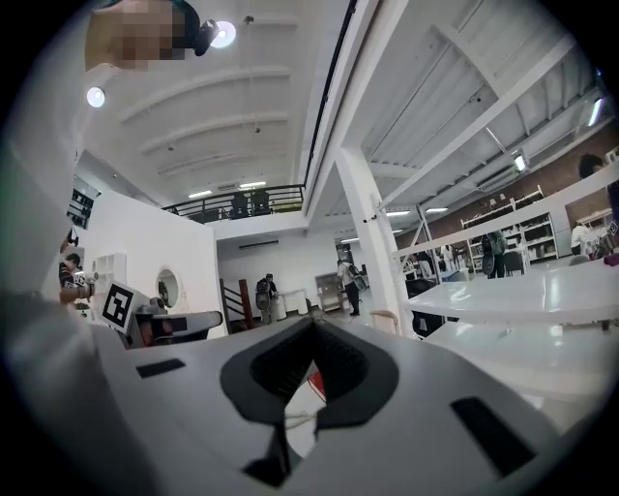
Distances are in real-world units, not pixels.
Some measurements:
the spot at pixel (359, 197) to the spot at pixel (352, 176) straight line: 0.23 meters
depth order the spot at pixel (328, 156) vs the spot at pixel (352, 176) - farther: the spot at pixel (328, 156)
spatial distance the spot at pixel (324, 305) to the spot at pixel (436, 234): 4.78 meters
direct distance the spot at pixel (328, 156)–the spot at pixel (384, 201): 1.10 meters
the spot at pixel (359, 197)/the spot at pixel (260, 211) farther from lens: the spot at pixel (260, 211)
